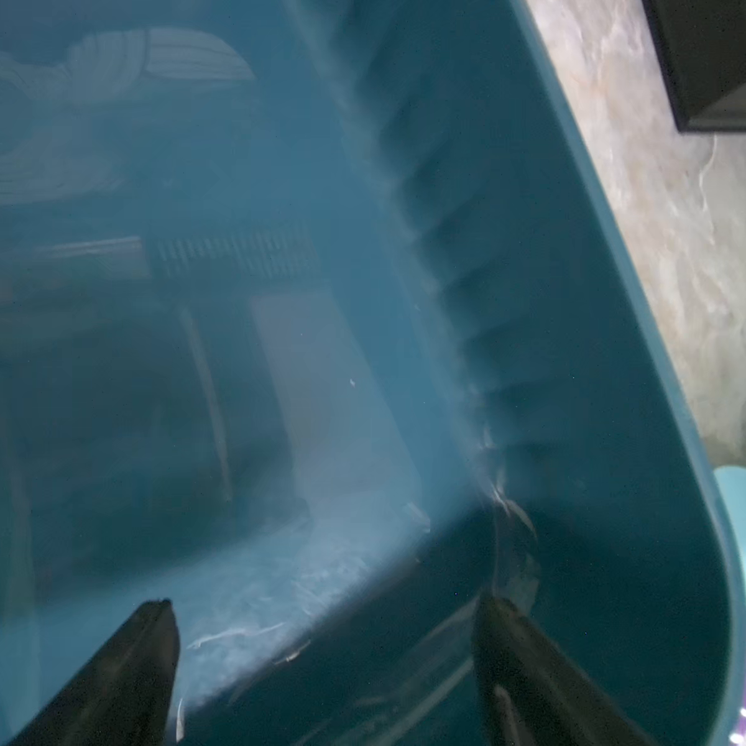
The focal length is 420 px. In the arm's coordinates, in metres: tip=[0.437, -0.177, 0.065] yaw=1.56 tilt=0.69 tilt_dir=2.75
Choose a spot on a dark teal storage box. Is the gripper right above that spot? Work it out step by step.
Dark teal storage box: at (196, 319)
Spot straight below the gripper: (282, 561)
Error right in the image ≈ -0.032 m
Error up in the image ≈ 0.075 m
Image right, in the arm's axes = (cos(yaw), sin(yaw)) = (cos(1.56), sin(1.56)) = (0.011, 1.000)
Image up, in the arm's axes = (-sin(yaw), cos(yaw)) = (-1.000, 0.011)
Move = error right · image right + error up · image up = -0.032 · (0.011, 1.000) + 0.075 · (-1.000, 0.011) = (-0.075, -0.031) m
Target = tip + move = (0.437, -0.177) + (-0.075, -0.031) = (0.362, -0.208) m
Length of the move = √((-0.075)² + (-0.031)²) = 0.081 m
Lined up (within 0.02 m)? 0.081 ≥ 0.02, so no
